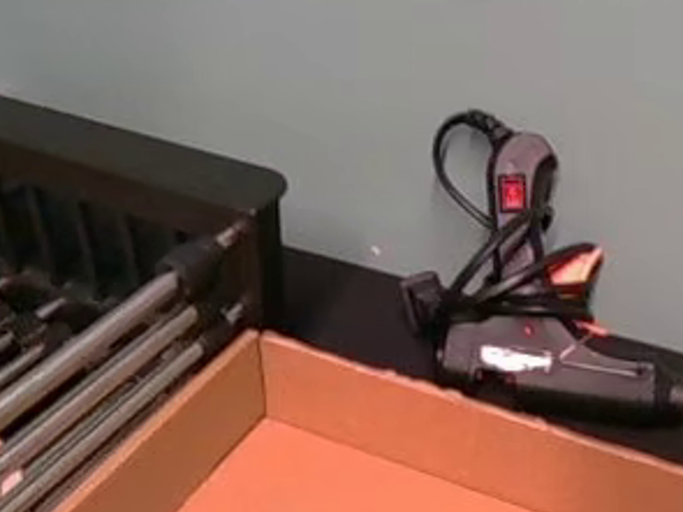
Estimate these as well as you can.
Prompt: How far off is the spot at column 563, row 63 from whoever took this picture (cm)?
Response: 36

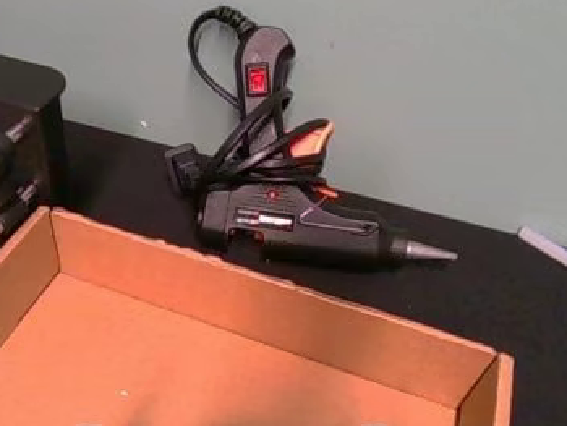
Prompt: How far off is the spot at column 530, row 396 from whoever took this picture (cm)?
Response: 28

